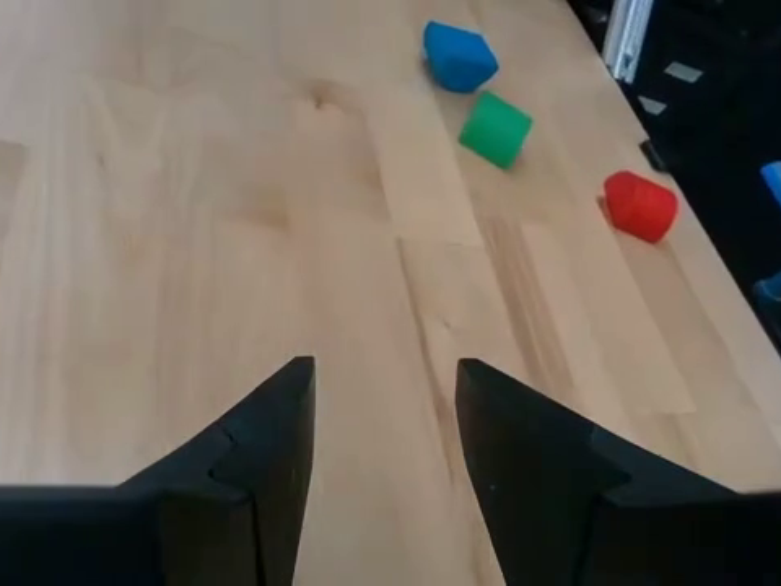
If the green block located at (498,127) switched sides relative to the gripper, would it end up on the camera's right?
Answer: No
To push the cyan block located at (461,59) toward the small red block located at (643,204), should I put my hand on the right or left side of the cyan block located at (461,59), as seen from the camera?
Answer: Left
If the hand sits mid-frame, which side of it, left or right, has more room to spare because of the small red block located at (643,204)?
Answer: Left
